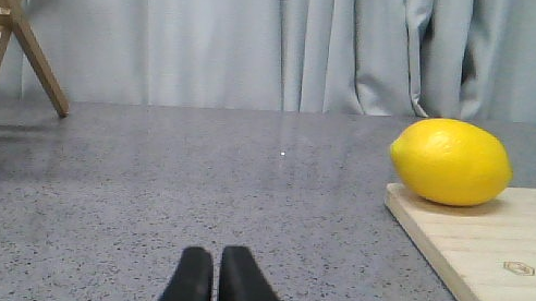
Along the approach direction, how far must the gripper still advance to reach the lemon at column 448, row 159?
23.8 cm ahead.
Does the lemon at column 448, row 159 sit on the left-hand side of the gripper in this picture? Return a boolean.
false
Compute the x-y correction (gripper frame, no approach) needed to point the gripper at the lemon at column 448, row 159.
Shift 16.1 cm to the right and 7.5 cm down.
